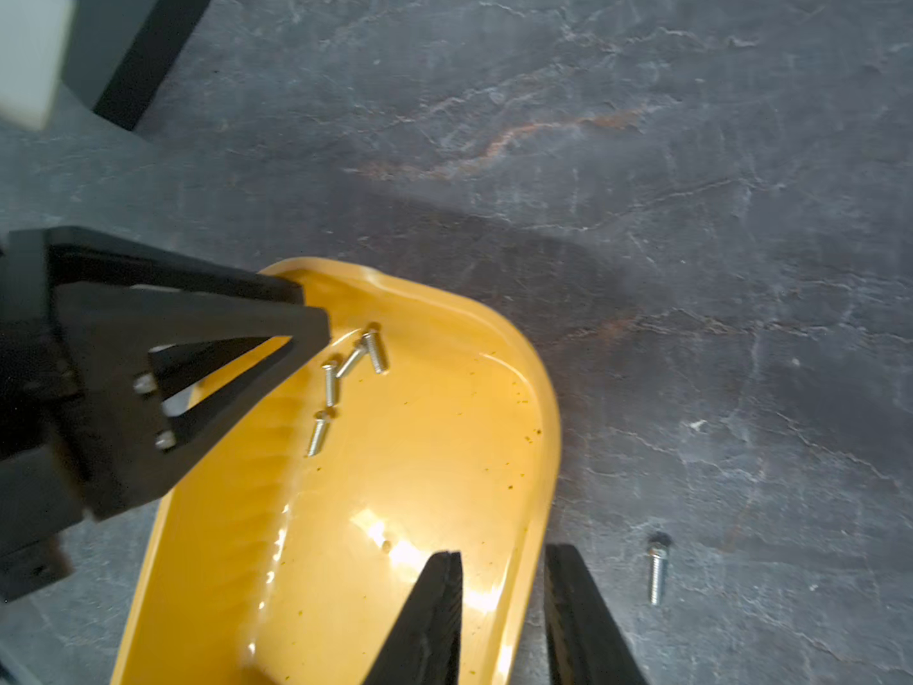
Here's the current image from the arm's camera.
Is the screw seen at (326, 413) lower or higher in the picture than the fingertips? higher
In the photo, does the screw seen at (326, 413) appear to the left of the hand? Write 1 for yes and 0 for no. 1
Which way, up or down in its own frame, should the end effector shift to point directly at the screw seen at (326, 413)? down
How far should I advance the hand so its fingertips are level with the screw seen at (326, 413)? 13.7 centimeters
